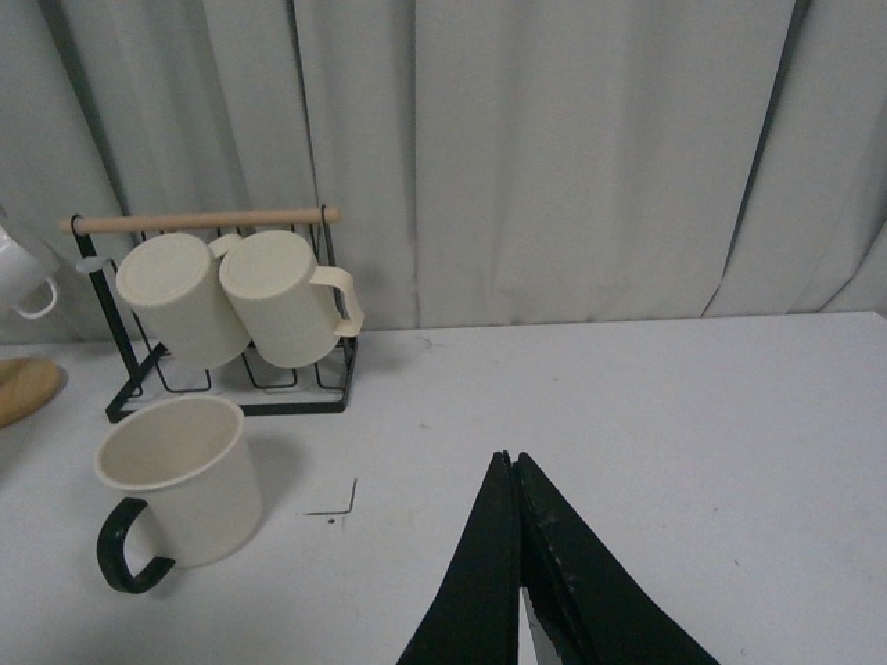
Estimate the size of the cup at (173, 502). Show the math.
Actual span ≈ 11.5 cm
Opposite edges: (152, 404), (187, 565)
Span in pixels = √((187 - 152)² + (565 - 404)²) = 165 px
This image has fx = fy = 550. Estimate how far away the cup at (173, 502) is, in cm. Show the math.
Distance from the camera = focal length · actual span / span in pixels = 550 · 11.5 / 165 = 38.3 cm
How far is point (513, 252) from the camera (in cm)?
58.5
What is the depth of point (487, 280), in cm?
60.8
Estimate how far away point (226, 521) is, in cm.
37.2
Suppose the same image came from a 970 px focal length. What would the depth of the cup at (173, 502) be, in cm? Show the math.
Distance from the camera = focal length · actual span / span in pixels = 970 · 11.5 / 165 = 67.6 cm
